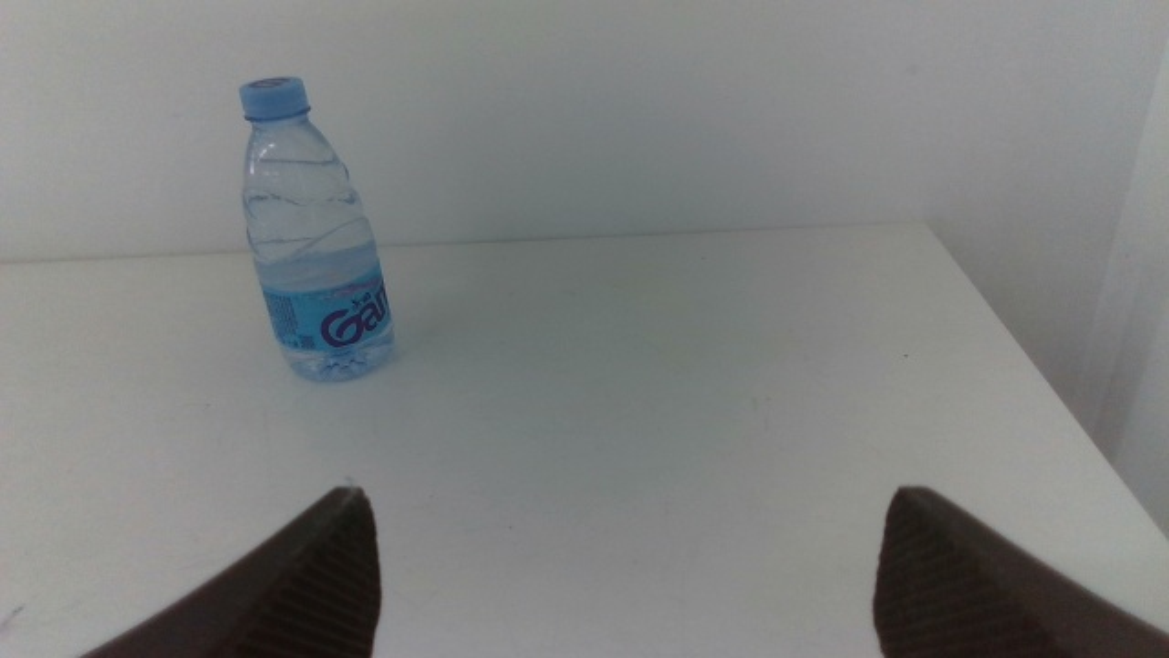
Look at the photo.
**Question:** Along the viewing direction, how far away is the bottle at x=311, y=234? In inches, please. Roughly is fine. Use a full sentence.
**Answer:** Measured from the camera, the bottle at x=311, y=234 is 17 inches away.

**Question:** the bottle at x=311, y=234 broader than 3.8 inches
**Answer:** No

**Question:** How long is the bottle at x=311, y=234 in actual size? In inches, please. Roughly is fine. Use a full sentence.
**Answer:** End to end, the bottle at x=311, y=234 spans about 7 inches.

